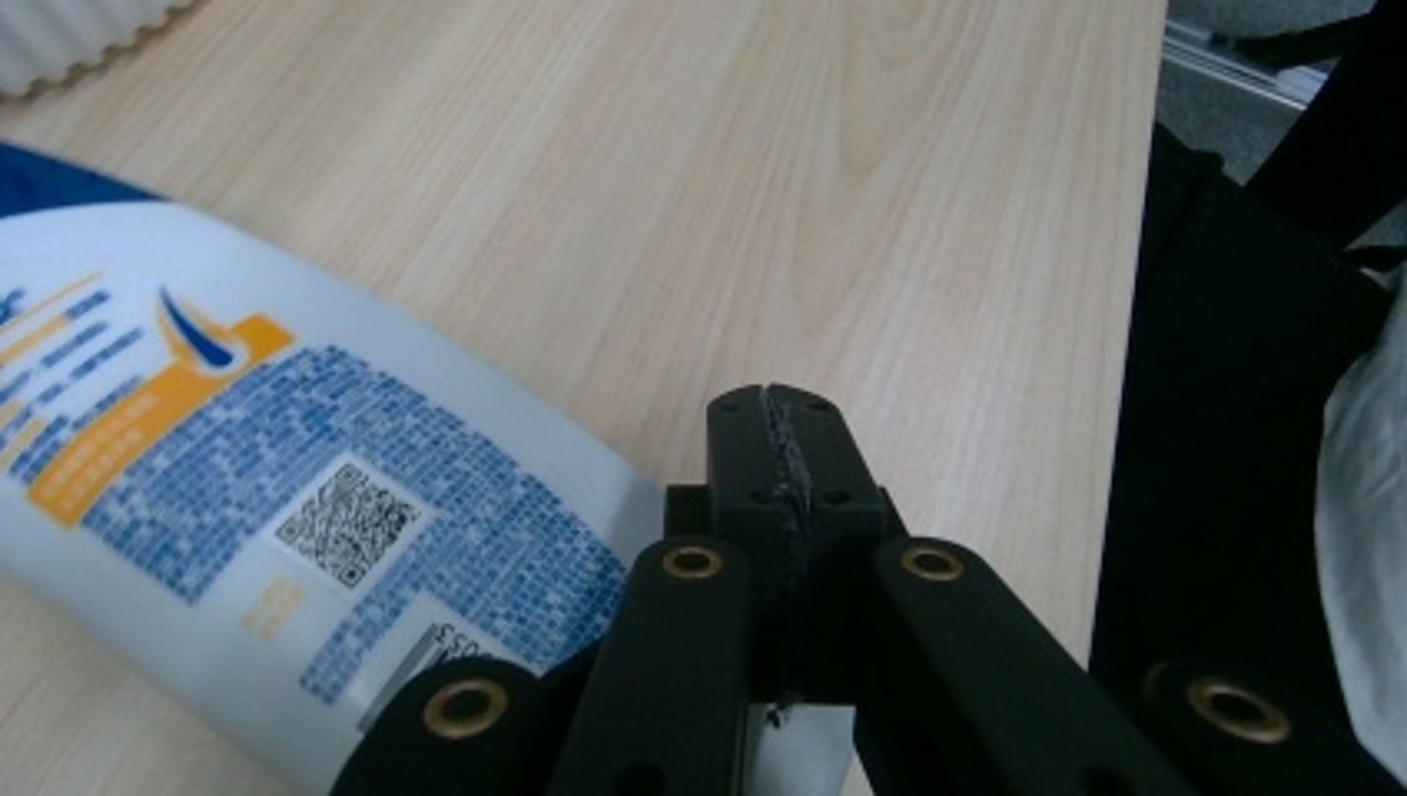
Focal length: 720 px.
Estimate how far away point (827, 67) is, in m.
0.178
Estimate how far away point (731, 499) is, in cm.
8.0
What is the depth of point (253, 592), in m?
0.106
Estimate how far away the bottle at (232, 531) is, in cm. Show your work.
True span ≈ 6.8 cm
Edge pixels: (145, 667), (381, 302)
Span in the image = √((381 - 145)² + (667 - 302)²) = 435 px
Depth = focal length · true span / span in the image = 720 · 6.8 / 435 = 11.3 cm
